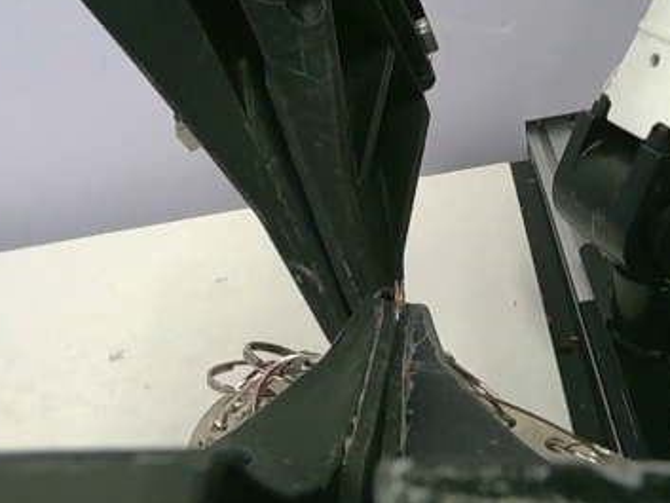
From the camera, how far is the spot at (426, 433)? 83 millimetres
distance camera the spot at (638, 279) 391 millimetres
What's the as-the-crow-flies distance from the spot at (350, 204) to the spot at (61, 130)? 637 millimetres
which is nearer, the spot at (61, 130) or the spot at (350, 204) the spot at (350, 204)
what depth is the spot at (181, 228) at 709 millimetres
